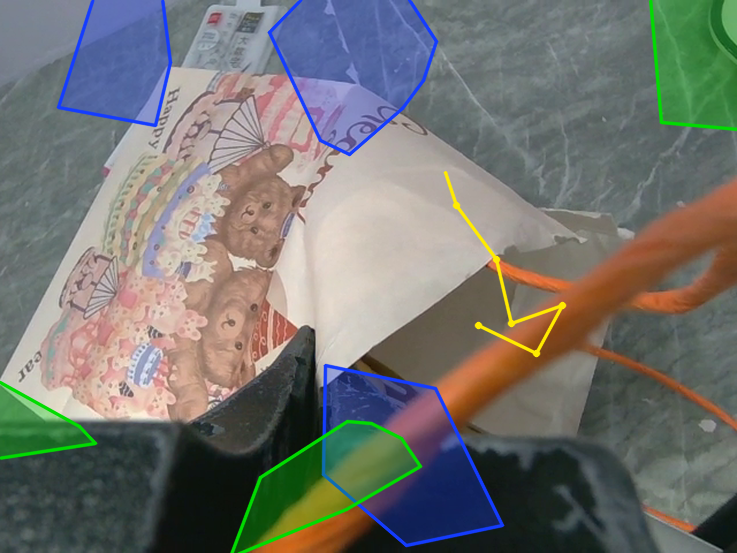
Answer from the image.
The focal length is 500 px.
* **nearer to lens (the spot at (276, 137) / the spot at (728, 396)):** The spot at (276, 137).
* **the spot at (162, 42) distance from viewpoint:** 46 centimetres.
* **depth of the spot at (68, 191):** 43 centimetres.
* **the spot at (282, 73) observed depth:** 41 centimetres.
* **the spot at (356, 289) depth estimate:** 14 centimetres.
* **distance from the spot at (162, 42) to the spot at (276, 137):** 33 centimetres.
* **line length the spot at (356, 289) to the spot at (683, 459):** 24 centimetres.
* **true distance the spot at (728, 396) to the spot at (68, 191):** 51 centimetres.
